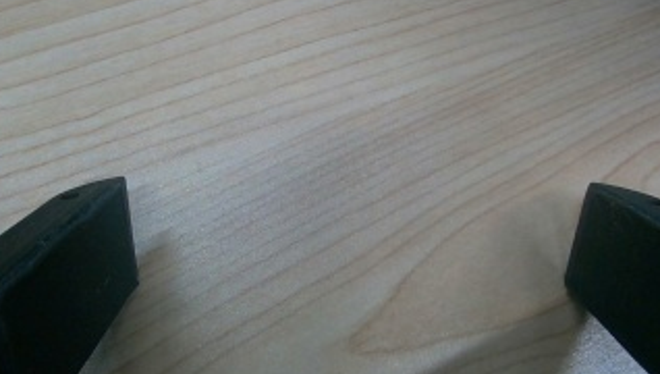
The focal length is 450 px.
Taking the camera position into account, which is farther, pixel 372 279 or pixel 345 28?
pixel 345 28

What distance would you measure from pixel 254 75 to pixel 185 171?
32mm

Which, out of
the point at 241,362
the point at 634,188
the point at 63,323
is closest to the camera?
the point at 63,323

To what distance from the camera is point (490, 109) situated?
0.119m

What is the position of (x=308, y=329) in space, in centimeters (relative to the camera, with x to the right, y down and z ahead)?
(-0.5, 3.0, 9.4)

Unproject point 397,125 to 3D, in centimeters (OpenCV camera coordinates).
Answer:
(1.7, -1.6, 11.5)

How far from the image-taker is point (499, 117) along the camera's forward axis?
0.118 meters

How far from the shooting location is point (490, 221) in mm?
108

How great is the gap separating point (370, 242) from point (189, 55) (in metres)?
0.070

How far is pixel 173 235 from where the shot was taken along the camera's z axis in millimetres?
100

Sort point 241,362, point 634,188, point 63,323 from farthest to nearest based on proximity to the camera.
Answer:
point 634,188, point 241,362, point 63,323

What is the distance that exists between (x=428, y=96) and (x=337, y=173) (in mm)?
33

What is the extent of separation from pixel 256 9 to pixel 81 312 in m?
0.094

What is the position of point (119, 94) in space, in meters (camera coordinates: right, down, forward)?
(-0.055, -0.024, 0.114)

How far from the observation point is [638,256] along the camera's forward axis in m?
0.075

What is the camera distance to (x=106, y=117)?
111 mm

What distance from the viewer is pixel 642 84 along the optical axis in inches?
4.91

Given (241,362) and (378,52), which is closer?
(241,362)

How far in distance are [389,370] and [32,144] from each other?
99 millimetres

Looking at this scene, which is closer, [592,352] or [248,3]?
[592,352]

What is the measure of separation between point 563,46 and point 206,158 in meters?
0.103

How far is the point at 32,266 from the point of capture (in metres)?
0.058

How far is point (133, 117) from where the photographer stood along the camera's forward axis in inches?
4.38
